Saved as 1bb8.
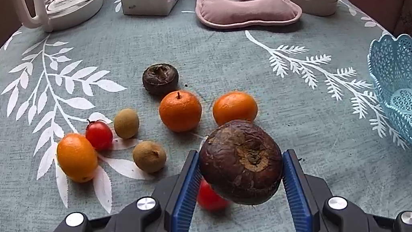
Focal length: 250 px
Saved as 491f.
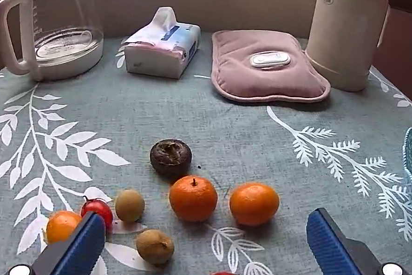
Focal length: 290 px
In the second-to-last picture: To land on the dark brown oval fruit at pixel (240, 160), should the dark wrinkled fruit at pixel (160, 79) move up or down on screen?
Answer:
down
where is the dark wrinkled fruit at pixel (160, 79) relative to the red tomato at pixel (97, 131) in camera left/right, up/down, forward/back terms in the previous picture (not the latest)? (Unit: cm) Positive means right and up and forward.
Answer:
[+4.5, +5.0, +5.8]
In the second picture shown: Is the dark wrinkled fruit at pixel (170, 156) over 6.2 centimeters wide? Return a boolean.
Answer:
False
